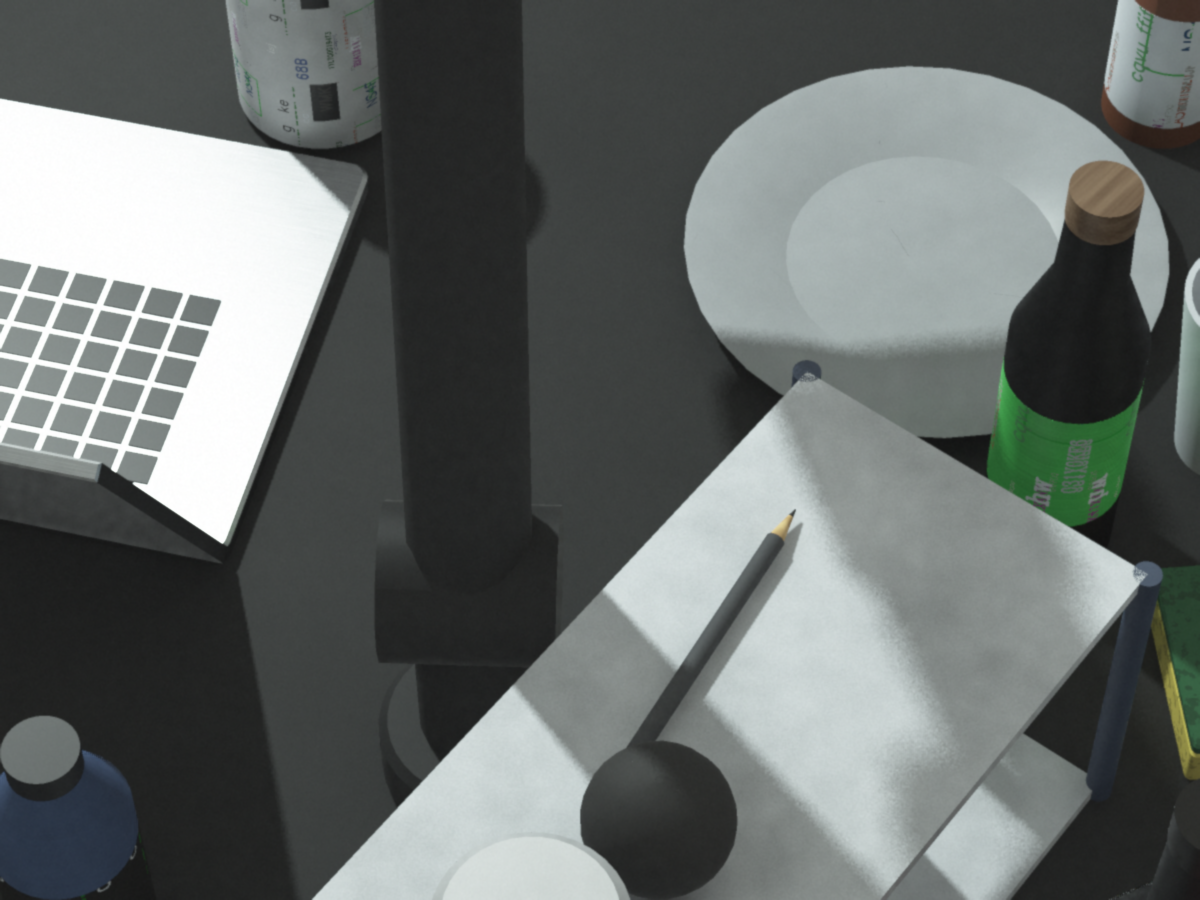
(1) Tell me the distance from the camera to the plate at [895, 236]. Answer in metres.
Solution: 1.6 m
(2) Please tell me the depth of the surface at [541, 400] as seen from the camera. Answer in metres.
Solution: 1.5 m
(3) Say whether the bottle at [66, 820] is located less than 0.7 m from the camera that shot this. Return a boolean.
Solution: false
